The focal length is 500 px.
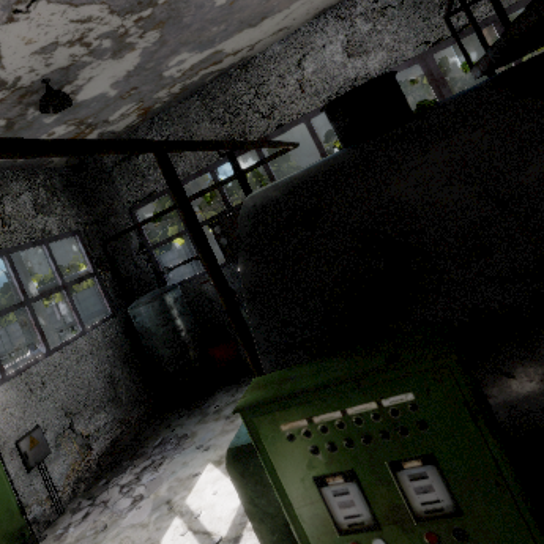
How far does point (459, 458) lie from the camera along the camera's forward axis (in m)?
3.07

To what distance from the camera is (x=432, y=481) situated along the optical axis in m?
3.14

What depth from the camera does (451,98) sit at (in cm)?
451

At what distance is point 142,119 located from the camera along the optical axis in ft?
39.8

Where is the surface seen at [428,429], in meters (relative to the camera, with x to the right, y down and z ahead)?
(0.80, 0.82, 3.07)

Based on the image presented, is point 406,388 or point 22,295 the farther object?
point 22,295

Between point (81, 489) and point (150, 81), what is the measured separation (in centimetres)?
828

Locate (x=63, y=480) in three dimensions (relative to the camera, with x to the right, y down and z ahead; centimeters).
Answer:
(-405, 395, 967)

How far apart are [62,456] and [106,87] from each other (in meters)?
7.23

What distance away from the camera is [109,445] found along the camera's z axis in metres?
11.1

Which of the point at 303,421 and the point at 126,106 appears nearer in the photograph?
the point at 303,421

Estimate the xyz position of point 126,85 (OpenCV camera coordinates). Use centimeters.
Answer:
(-290, -371, 934)

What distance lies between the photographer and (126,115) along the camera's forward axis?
36.8 ft

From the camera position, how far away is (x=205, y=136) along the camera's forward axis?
12248 millimetres

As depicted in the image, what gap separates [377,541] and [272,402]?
0.96m

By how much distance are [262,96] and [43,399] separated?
8.21 meters

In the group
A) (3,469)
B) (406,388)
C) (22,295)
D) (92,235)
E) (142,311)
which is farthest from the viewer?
(92,235)

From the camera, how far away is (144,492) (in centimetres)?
885

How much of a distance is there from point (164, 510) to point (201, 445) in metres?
1.81

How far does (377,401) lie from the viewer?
310 cm

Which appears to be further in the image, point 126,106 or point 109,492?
point 126,106

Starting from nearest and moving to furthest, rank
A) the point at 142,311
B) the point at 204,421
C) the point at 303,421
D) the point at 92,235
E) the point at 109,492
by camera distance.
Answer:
1. the point at 303,421
2. the point at 109,492
3. the point at 204,421
4. the point at 142,311
5. the point at 92,235

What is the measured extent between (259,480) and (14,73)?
20.6 feet
